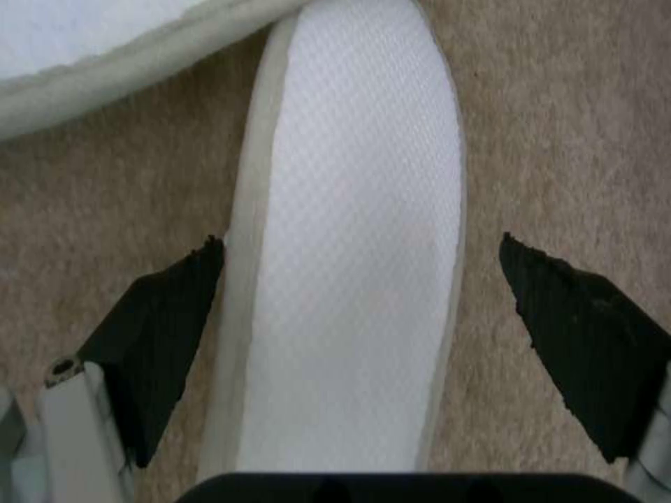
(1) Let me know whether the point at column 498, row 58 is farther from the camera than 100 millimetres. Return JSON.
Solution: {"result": true}
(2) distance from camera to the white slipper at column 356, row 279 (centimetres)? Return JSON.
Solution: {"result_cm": 12.3}
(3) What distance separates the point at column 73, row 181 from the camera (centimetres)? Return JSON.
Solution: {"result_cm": 12.2}
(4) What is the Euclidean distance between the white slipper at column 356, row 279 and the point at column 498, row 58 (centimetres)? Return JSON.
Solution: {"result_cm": 16.4}
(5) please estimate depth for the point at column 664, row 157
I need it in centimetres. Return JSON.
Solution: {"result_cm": 27.4}
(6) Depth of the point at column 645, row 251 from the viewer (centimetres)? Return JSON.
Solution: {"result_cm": 25.4}
